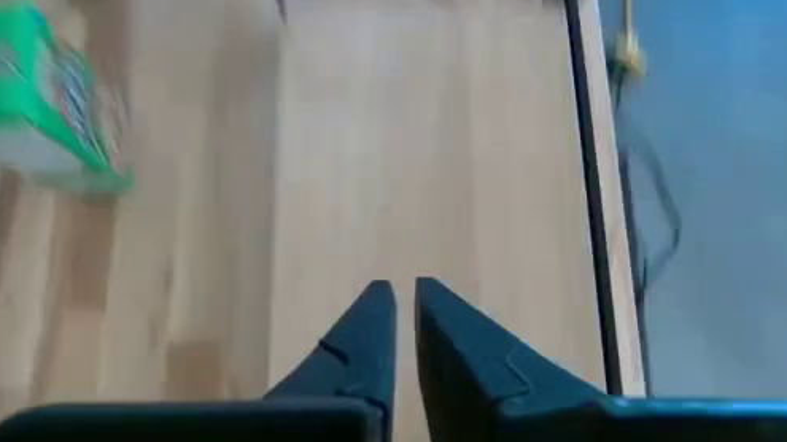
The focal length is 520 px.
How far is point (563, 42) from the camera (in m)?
0.357
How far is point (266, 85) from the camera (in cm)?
39.2
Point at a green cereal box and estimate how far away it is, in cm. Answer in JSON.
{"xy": [38, 115], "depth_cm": 26.2}
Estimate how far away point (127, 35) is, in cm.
39.9
